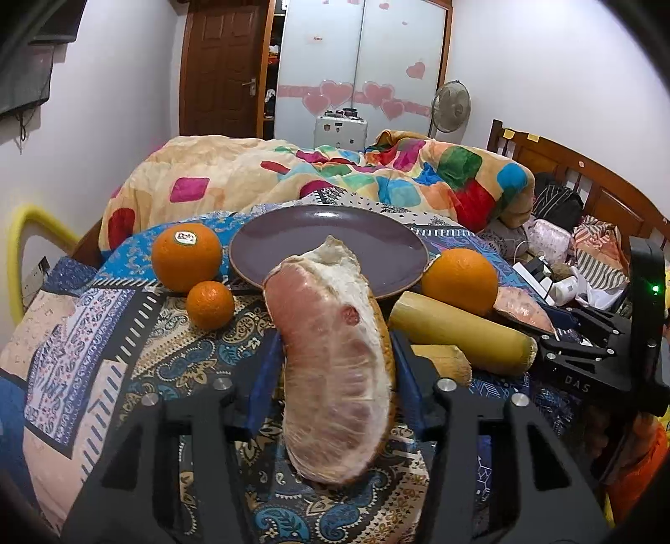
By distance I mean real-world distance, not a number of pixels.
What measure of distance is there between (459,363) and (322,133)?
5.783 feet

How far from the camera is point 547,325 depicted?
16.5 centimetres

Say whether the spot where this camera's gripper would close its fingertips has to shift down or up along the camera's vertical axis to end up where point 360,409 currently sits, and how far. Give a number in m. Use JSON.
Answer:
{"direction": "down", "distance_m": 0.019}

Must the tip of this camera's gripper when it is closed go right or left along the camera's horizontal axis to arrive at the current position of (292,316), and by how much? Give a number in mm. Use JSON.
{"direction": "left", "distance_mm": 19}

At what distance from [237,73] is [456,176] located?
237.4 cm

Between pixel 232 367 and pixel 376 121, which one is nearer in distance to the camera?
pixel 232 367

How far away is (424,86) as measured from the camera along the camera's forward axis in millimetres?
1723

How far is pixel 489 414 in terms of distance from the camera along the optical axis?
6.2 cm

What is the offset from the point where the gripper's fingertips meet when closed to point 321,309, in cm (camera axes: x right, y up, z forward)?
(-0.6, 1.8, -2.2)

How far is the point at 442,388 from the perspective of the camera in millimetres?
72

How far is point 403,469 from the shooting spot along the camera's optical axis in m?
0.10

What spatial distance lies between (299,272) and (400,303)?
0.08 metres

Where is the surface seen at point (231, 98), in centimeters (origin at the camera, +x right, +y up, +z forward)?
(-102.0, 167.8, 195.8)

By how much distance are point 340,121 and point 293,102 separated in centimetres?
49.7

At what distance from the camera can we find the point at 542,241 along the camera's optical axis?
28.30 inches

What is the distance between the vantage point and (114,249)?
456 mm

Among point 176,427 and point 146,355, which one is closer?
point 176,427

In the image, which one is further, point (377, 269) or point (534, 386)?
point (377, 269)

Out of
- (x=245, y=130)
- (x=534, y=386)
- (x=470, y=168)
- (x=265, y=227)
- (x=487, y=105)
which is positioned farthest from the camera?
(x=245, y=130)

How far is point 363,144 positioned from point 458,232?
152.4 centimetres

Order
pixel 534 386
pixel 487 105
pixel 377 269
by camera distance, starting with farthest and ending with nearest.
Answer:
1. pixel 487 105
2. pixel 377 269
3. pixel 534 386

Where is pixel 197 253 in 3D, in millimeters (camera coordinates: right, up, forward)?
(-109, 13, 181)

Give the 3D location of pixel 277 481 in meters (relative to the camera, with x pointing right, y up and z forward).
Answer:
(-0.027, -0.100, 0.088)

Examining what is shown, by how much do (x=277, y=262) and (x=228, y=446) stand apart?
192 millimetres

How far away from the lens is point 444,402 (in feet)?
0.22

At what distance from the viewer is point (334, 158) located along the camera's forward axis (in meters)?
0.93

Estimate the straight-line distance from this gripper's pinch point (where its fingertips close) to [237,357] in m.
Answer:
0.07
